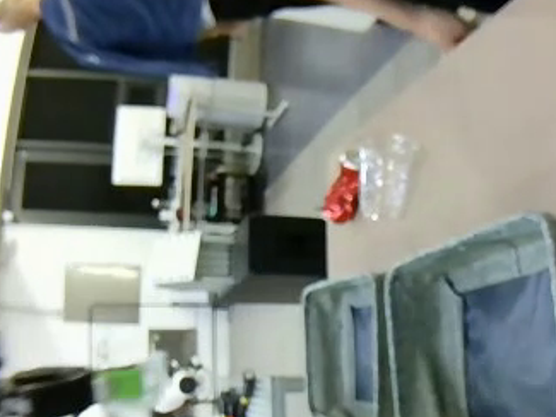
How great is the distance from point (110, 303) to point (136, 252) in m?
0.541

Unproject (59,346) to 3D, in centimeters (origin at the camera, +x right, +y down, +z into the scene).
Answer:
(-204.5, 119.8, 544.0)

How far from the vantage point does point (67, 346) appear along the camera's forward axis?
5.453m

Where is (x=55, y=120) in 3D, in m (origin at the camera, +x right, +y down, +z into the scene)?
(-2.294, -0.937, 6.148)

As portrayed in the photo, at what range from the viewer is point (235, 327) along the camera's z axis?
5.554 m

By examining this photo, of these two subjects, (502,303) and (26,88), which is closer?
(502,303)

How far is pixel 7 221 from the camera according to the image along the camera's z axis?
18.648 feet

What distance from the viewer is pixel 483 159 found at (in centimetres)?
69.7

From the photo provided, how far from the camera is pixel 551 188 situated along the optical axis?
572 mm

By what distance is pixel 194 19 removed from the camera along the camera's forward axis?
7.476 ft

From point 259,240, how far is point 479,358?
2.188 meters

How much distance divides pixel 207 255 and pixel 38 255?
2891 millimetres

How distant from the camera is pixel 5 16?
7.250 feet

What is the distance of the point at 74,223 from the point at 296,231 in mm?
3590

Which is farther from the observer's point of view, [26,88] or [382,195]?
[26,88]

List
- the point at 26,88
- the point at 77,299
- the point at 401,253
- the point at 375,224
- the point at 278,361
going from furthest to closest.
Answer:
the point at 26,88, the point at 77,299, the point at 278,361, the point at 375,224, the point at 401,253

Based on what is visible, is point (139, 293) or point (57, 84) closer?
point (139, 293)

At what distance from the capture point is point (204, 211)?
15.970ft

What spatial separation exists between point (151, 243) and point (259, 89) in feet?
5.947

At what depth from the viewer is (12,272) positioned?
5.557 metres

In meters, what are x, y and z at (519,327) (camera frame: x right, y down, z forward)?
(0.244, 0.118, 0.593)

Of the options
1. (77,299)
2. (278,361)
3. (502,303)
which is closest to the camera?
(502,303)

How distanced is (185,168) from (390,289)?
13.486 ft
